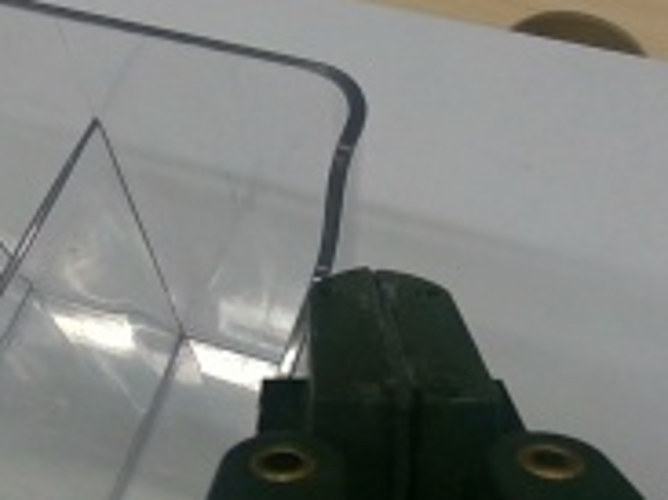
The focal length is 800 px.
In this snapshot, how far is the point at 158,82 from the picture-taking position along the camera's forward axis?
9.36 inches

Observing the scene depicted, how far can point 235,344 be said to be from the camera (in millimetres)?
192

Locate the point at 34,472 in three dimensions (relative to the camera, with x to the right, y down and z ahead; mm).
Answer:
(-68, 51, 176)

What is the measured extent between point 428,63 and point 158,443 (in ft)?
0.442

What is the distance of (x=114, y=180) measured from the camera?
0.718 ft

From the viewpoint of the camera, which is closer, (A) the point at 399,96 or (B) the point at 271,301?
(B) the point at 271,301

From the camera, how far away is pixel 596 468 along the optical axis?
70mm

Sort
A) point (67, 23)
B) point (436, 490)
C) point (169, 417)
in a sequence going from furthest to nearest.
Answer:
point (67, 23)
point (169, 417)
point (436, 490)

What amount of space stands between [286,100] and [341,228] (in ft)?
0.154

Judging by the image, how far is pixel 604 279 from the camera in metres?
0.202

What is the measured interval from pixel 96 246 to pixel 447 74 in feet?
0.367

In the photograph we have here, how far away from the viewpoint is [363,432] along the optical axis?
8.0cm

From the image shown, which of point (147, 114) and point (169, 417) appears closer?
point (169, 417)

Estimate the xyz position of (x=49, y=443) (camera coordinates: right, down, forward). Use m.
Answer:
(-0.066, 0.045, 0.179)

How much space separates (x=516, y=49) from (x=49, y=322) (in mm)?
155

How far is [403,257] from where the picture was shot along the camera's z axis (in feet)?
0.674

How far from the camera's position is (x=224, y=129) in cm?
22.7

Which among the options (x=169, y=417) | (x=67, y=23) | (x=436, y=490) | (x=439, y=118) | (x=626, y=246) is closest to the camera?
(x=436, y=490)

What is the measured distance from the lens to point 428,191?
216 mm

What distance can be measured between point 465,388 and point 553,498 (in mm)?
17

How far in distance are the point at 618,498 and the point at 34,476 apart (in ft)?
0.479

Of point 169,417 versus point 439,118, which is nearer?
point 169,417

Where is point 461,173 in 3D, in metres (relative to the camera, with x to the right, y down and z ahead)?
(0.034, -0.021, 0.219)
